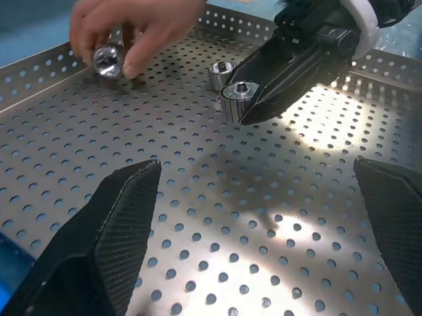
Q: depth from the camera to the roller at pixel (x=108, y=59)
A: 305 millimeters
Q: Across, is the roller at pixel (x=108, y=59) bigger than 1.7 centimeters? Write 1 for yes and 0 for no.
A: 1
